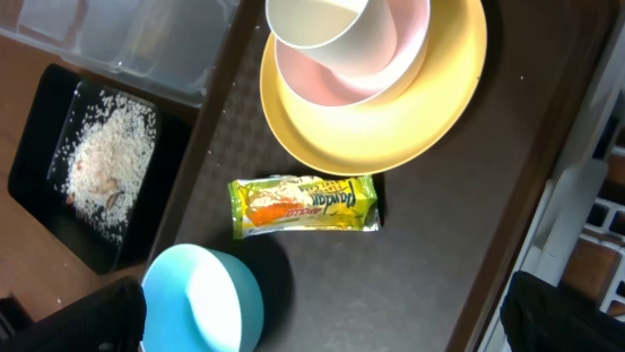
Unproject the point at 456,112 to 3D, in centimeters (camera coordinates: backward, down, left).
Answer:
(-25.1, -4.4, -9.9)

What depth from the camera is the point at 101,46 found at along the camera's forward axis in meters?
0.49

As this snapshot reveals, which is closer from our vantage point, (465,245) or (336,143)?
(465,245)

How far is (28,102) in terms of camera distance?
58.8cm

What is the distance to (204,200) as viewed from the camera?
369 mm

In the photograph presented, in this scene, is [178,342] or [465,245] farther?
[178,342]

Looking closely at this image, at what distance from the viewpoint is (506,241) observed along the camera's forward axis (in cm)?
23.4

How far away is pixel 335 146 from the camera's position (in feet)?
0.99

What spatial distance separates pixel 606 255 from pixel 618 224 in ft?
0.06

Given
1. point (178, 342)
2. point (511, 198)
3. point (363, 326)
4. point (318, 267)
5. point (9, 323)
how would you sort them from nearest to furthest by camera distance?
1. point (511, 198)
2. point (363, 326)
3. point (318, 267)
4. point (178, 342)
5. point (9, 323)

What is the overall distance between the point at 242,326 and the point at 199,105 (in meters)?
0.22

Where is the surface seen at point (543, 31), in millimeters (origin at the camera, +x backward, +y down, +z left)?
(-238, -96, -153)

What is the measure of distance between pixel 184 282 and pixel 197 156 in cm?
12.3

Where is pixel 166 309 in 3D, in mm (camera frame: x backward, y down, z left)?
(-340, 123, 135)

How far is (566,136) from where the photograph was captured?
0.22 metres

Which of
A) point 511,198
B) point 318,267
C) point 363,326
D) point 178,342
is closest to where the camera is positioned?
point 511,198

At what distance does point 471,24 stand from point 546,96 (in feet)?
0.23

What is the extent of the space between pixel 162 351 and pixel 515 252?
11.67 inches

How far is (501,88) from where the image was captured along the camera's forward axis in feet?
0.81

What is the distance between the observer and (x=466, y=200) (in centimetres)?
25.0

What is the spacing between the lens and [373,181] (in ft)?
0.94

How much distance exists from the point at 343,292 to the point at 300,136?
0.13 m

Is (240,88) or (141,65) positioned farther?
(240,88)
